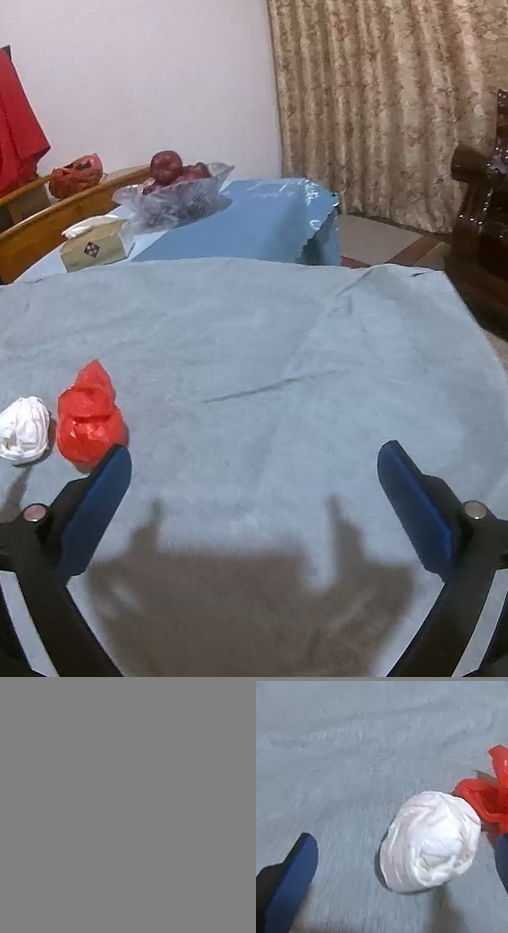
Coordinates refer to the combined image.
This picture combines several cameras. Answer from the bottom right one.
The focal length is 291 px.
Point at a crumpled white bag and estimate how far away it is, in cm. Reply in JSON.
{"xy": [429, 842], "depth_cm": 14.2}
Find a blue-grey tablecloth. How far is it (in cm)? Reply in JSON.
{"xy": [311, 738], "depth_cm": 25.7}
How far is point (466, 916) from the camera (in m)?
0.149
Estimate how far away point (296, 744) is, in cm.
25.1
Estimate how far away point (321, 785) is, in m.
0.218
